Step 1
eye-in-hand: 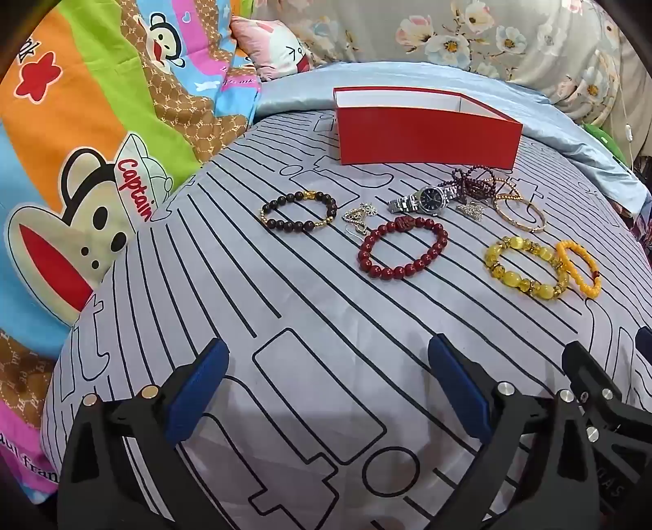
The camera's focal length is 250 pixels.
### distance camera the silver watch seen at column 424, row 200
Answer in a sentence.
The silver watch seen at column 424, row 200 has a depth from the camera of 7.6 inches.

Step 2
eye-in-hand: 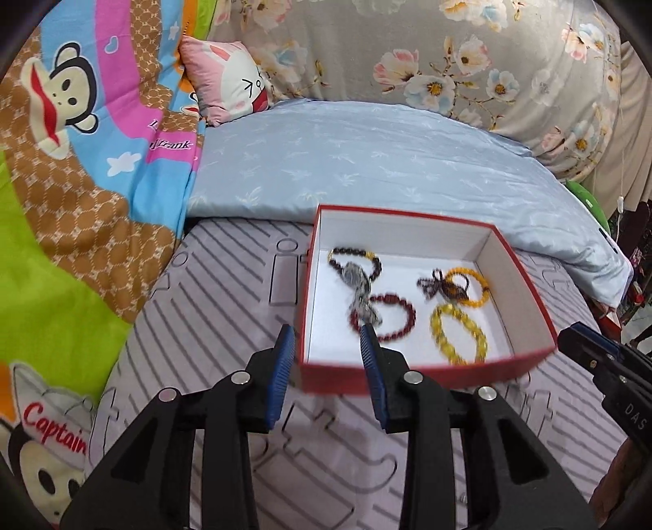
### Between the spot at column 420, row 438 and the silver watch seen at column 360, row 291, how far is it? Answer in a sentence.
The real-world distance between the silver watch seen at column 360, row 291 and the spot at column 420, row 438 is approximately 8.0 inches.

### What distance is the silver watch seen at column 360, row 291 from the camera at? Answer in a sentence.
The camera sees the silver watch seen at column 360, row 291 at a depth of 9.9 inches.

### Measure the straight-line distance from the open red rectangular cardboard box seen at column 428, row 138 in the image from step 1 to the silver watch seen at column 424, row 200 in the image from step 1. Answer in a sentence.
The distance of the open red rectangular cardboard box seen at column 428, row 138 in the image from step 1 from the silver watch seen at column 424, row 200 in the image from step 1 is about 3.8 inches.

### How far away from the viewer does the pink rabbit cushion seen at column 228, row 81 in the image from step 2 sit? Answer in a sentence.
The pink rabbit cushion seen at column 228, row 81 in the image from step 2 has a depth from the camera of 23.3 inches.

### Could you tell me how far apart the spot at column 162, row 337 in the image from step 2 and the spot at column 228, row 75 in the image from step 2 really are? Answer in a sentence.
Measured point to point, the spot at column 162, row 337 in the image from step 2 and the spot at column 228, row 75 in the image from step 2 are 30.9 inches apart.

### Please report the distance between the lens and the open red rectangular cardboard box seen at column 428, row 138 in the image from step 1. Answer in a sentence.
The distance from the camera to the open red rectangular cardboard box seen at column 428, row 138 in the image from step 1 comes out to 9.1 inches.

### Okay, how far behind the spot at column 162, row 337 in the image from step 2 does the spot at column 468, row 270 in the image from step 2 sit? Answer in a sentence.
Compared with the spot at column 162, row 337 in the image from step 2, the spot at column 468, row 270 in the image from step 2 is farther from the lens by 3.4 inches.

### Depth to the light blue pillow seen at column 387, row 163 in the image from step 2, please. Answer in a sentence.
The light blue pillow seen at column 387, row 163 in the image from step 2 appears at a camera distance of 17.8 inches.

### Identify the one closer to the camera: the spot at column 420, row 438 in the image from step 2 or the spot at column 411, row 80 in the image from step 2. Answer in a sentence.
Of the spot at column 420, row 438 in the image from step 2 and the spot at column 411, row 80 in the image from step 2, nearest the camera position is the spot at column 420, row 438 in the image from step 2.

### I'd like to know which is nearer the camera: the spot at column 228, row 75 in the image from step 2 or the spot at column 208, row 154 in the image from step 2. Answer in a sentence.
Of the spot at column 228, row 75 in the image from step 2 and the spot at column 208, row 154 in the image from step 2, the lower depth value goes to the spot at column 208, row 154 in the image from step 2.

